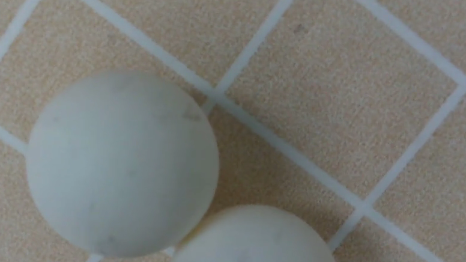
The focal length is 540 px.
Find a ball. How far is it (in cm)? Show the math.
Pixel: (122, 153)
Edge pixels: (26, 164), (218, 164)
Span in the image = 218 − 26 = 192 px
Actual span ≈ 3.8 cm
Depth = focal length × actual span ÷ span in the image = 540 × 3.8 ÷ 192 = 10.7 cm
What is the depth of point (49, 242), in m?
0.141
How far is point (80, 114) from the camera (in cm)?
10.3
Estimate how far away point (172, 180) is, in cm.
10.5
